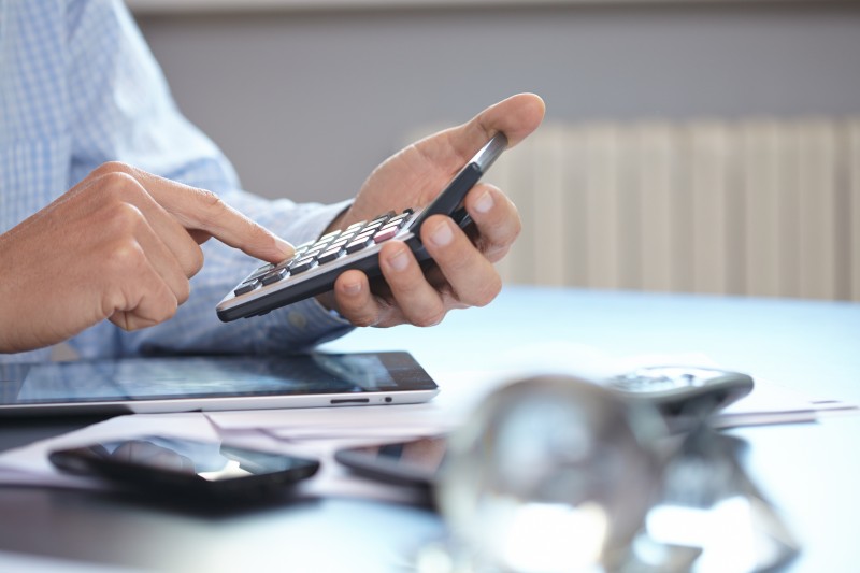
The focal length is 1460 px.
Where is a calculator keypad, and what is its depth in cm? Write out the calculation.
Pixel: (328, 249)
Edge pixels: (233, 290), (412, 213)
Apparent span = √((412 − 233)² + (290 − 213)²) = 195 px
True span ≈ 10.0 cm
Distance = focal length × true span / apparent span = 1460 × 10.0 / 195 = 74.9 cm
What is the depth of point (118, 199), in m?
0.730
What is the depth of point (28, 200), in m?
1.025
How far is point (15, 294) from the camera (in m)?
0.730
